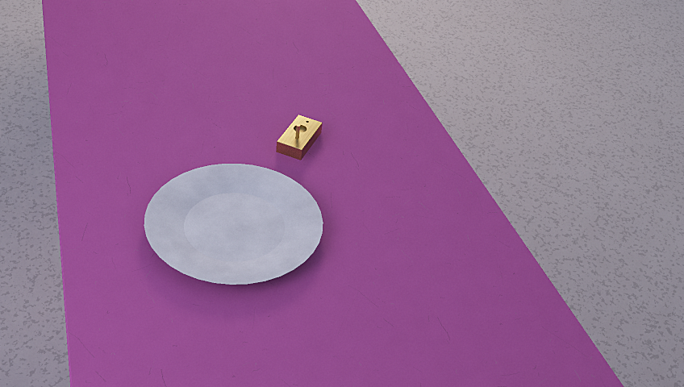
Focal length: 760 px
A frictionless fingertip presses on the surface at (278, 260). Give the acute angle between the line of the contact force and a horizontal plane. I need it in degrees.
78
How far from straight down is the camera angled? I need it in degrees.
50
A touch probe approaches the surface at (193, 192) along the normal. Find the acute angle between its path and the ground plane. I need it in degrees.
72
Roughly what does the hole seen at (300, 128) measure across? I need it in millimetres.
19
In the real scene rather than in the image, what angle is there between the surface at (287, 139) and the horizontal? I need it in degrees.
0
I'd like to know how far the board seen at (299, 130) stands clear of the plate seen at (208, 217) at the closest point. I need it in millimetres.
55
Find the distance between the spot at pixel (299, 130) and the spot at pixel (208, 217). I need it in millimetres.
189
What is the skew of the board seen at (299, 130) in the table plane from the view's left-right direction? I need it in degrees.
69
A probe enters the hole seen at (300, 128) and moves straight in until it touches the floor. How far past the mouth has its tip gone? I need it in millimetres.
4
